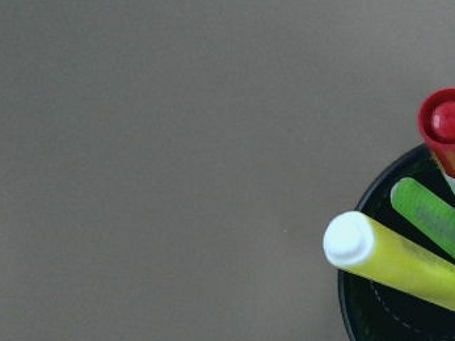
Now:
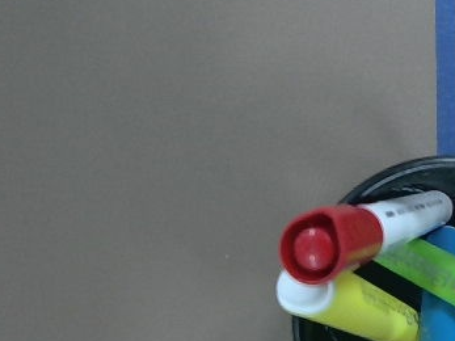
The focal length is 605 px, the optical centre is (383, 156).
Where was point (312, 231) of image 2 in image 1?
moved
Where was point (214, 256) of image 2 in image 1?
[274, 230]
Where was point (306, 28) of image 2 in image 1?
[356, 15]
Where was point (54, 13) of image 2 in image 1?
[129, 10]
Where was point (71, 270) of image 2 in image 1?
[148, 243]
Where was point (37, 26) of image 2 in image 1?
[115, 23]
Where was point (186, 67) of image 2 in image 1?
[246, 55]
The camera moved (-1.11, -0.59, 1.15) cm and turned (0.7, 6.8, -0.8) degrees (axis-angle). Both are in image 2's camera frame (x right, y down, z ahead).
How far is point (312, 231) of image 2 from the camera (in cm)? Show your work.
In image 1: it moved, so can't triangulate
Estimated depth ≈ 13.6 cm
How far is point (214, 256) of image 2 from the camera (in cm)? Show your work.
In image 1: (274, 230)
Lens distortion: small
Without the rotation = (274, 230) rotated by (-0.7, -6.8, 0.8) degrees = (197, 238)
Parallax in y = 238 − 256 = -18 px
Pixels from centre = 238 − 156 = 82 px
Depth = (focal length × move down − pixels from centre × move ahead) ÷ parallax = (605 × (-0.59) − 82 × 1.15) ÷ (-18) = (-356.95 − 94.3) ÷ (-18) = -451.25 ÷ (-18) = 25.1 cm
